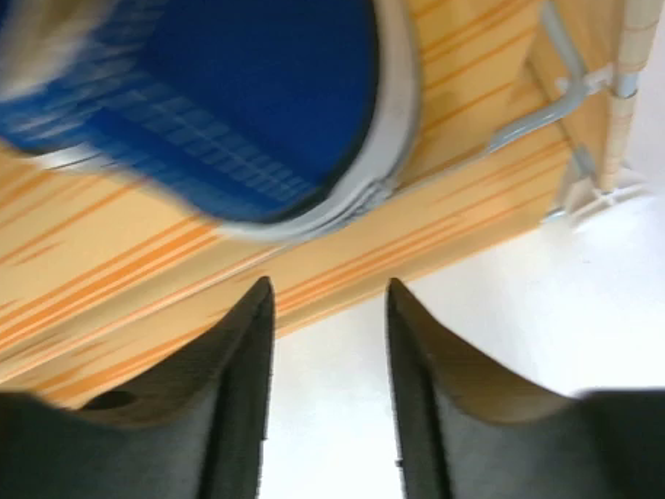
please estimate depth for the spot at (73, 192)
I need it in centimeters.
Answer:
18.3 cm
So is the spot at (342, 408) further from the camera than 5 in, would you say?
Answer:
yep
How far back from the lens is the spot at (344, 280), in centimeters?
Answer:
29.1 cm
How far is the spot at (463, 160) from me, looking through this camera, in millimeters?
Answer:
132 mm
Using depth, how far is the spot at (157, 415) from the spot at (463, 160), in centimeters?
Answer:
9.1 cm
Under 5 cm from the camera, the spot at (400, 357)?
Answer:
nope
